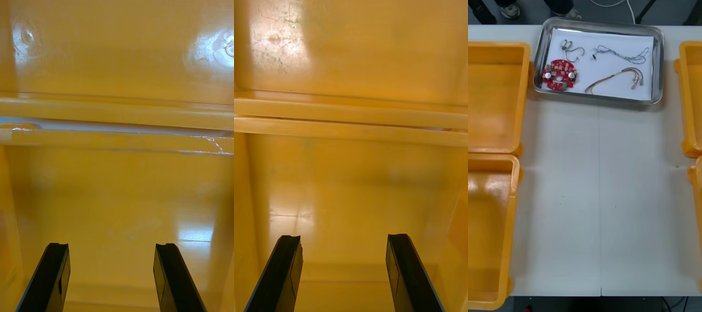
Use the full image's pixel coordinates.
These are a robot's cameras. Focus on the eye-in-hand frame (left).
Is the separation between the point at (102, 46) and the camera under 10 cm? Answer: no
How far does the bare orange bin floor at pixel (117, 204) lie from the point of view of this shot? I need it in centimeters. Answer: 24.8 cm
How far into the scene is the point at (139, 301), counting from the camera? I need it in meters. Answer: 0.295 m
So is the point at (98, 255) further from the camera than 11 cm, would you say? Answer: yes
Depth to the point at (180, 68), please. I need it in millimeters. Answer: 198 mm
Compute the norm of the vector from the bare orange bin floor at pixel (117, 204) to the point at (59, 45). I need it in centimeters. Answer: 19.4 cm
